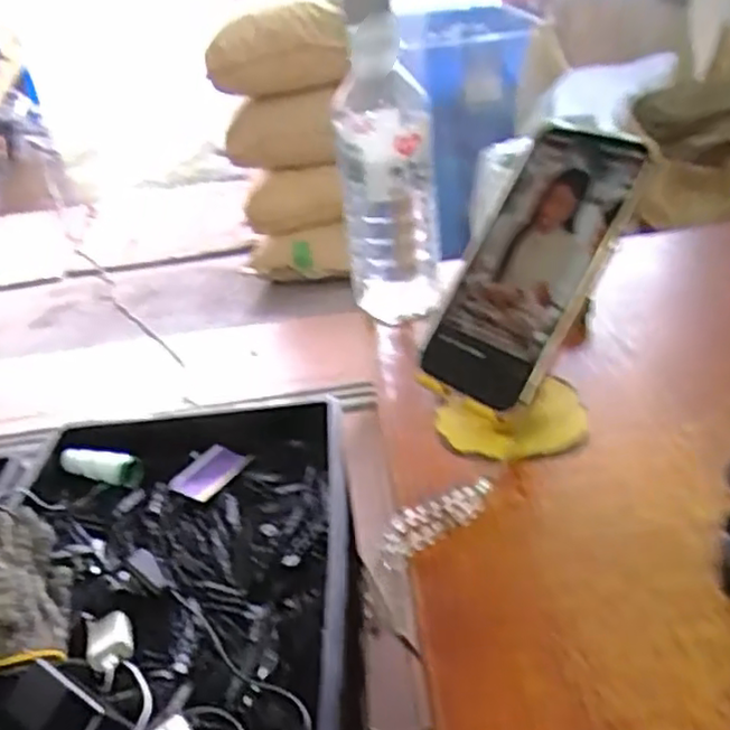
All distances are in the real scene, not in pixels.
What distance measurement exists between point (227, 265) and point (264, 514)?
1.460m

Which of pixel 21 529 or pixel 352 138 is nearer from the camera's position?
pixel 352 138

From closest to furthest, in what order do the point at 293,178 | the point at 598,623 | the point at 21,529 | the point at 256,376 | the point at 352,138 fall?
the point at 598,623 < the point at 352,138 < the point at 21,529 < the point at 256,376 < the point at 293,178

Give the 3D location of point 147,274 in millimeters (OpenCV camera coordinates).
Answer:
(-668, -277, 2267)

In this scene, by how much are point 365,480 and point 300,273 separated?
0.751 meters

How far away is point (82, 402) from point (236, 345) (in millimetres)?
423

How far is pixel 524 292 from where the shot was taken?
41.9 cm

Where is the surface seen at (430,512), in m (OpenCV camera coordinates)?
(0.035, 0.079, 0.394)

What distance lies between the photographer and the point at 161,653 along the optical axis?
2.481 feet

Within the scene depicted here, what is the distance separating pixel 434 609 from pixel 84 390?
1.717 meters

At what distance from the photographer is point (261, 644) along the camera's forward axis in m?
0.755

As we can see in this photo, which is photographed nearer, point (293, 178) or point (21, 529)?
point (21, 529)

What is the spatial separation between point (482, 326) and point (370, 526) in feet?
3.196

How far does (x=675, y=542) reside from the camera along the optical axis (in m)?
0.365

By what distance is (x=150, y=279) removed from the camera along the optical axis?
2.240 meters

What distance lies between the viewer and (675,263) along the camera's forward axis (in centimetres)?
65.0

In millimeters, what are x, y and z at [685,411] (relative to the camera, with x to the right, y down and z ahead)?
(201, 29, 464)

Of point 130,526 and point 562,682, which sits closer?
point 562,682

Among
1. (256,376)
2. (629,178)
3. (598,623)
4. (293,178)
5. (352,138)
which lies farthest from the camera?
(293,178)

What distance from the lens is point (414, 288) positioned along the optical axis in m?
0.575

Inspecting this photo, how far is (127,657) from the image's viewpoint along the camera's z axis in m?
0.745

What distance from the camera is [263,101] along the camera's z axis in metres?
1.863

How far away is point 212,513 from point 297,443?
15.4 cm
